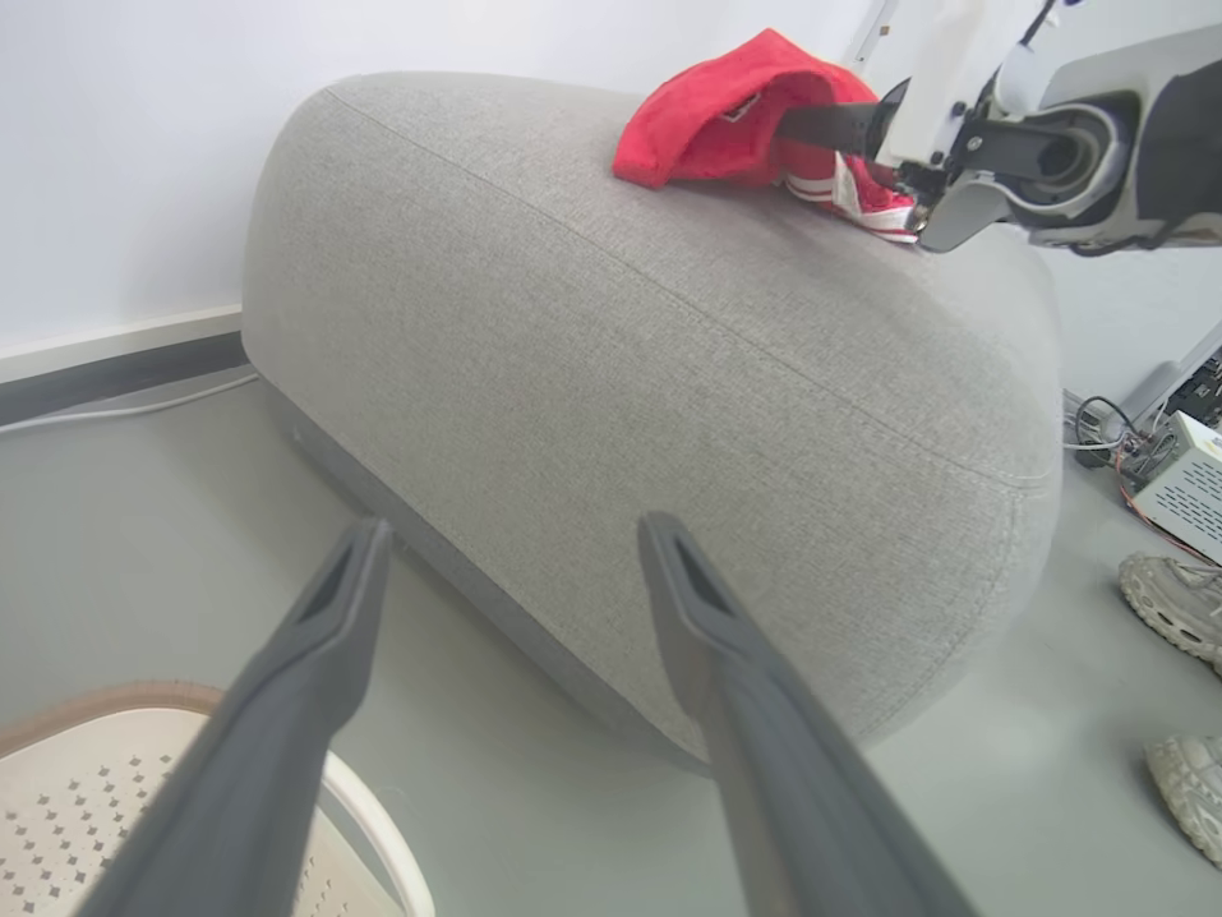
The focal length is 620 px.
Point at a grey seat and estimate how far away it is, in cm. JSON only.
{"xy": [665, 358], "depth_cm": 30.8}
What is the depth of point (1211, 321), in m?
1.102
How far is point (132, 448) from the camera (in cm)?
55.5
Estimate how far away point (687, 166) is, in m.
0.350
